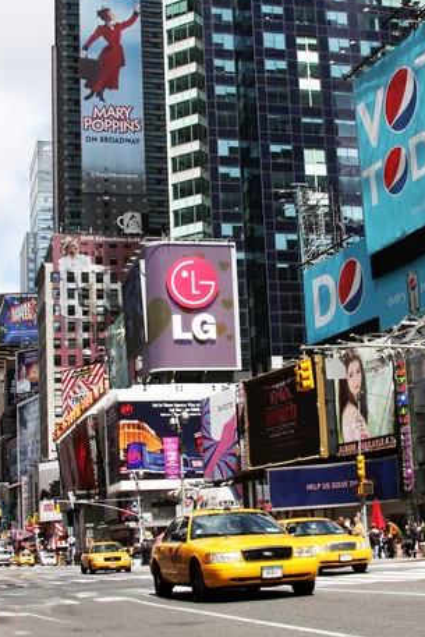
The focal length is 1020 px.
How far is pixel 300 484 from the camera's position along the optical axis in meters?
60.0

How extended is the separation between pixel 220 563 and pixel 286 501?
148 ft

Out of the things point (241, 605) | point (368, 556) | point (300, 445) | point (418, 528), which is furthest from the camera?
point (300, 445)

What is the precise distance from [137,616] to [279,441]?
52.4 meters

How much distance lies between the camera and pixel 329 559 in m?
23.9

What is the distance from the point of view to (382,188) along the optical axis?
188ft

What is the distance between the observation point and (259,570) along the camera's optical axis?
15.7 meters

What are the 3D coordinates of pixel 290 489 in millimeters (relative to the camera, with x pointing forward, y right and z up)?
(60368, 4637, -10187)

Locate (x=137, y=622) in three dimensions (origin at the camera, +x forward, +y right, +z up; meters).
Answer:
(14.09, -1.04, -4.20)

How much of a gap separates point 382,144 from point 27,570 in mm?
36579

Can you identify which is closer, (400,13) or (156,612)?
(156,612)

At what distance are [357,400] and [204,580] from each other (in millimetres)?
41145

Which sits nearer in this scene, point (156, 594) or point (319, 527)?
point (156, 594)

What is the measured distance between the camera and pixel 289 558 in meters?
16.1

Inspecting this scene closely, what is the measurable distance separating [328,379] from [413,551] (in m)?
24.1

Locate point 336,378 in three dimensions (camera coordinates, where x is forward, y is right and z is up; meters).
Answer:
(58.67, 7.16, -3.46)

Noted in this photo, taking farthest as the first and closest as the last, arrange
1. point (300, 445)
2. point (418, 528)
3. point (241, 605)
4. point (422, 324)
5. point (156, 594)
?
1. point (300, 445)
2. point (422, 324)
3. point (418, 528)
4. point (156, 594)
5. point (241, 605)

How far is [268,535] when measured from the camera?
1656 cm

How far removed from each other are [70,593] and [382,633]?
1668 cm

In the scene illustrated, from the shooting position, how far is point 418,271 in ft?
181

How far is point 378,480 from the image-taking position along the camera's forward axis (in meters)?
53.8

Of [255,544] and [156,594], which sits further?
[156,594]

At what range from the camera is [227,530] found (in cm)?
1703
